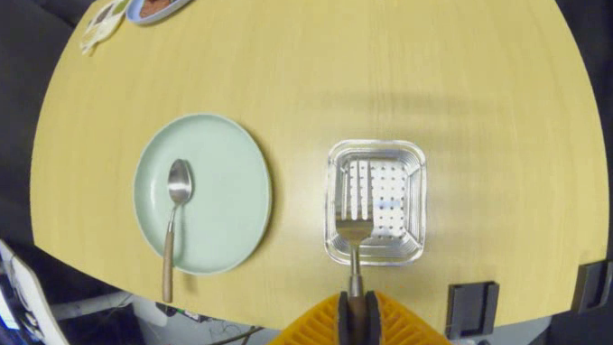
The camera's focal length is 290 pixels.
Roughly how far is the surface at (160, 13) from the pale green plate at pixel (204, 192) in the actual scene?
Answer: 15.1 in
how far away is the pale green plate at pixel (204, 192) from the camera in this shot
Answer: 13.7 in
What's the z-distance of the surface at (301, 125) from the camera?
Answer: 13.3 in
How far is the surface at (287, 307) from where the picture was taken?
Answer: 12.5 in
